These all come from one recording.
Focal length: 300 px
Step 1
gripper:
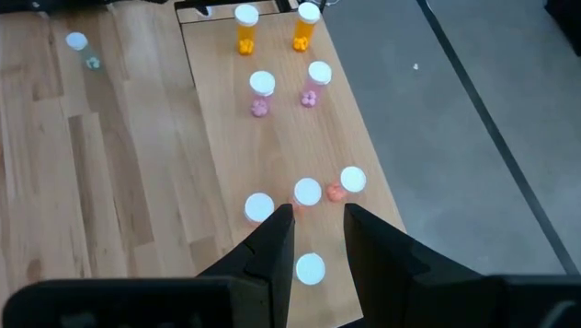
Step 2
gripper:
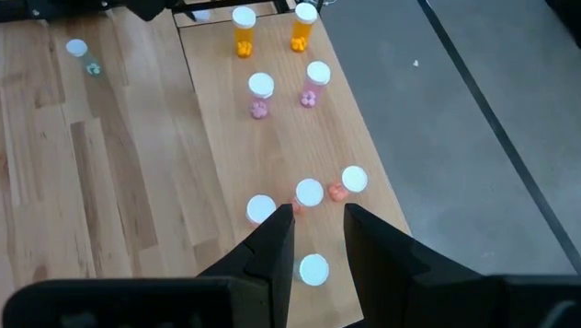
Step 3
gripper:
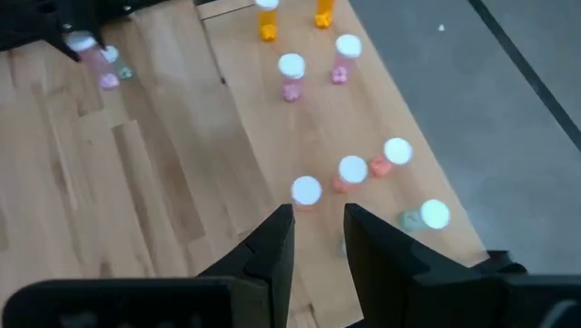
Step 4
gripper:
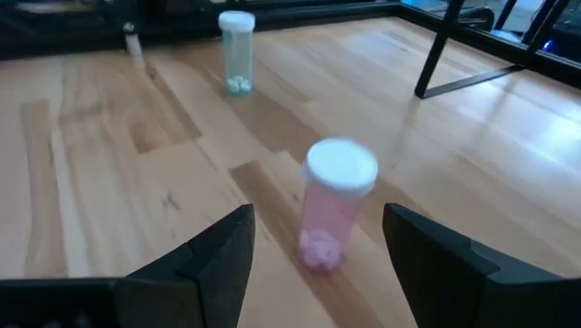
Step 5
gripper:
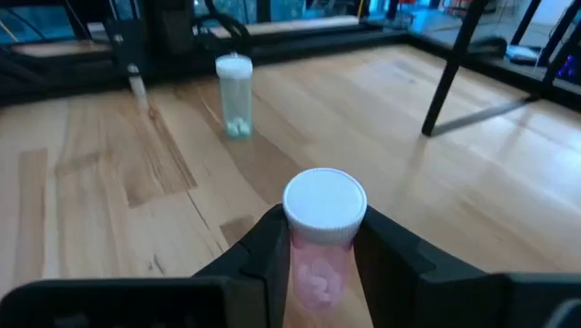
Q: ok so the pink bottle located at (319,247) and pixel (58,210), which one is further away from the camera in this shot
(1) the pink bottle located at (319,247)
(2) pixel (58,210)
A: (2) pixel (58,210)
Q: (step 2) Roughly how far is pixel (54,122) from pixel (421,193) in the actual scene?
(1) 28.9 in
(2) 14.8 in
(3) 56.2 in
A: (3) 56.2 in
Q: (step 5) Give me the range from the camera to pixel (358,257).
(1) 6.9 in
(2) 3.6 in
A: (2) 3.6 in
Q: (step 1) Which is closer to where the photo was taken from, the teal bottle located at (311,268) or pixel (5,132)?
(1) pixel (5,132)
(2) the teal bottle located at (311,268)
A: (2) the teal bottle located at (311,268)
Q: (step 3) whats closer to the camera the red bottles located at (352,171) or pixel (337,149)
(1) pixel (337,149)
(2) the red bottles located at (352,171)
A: (2) the red bottles located at (352,171)
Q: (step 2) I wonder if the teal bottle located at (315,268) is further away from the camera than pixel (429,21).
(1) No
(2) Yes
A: (1) No
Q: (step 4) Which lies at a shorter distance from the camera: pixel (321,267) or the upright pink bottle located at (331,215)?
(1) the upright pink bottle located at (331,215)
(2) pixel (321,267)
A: (1) the upright pink bottle located at (331,215)
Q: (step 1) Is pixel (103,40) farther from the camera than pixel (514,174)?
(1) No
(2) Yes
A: (1) No
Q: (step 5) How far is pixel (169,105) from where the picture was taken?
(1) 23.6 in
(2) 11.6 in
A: (2) 11.6 in
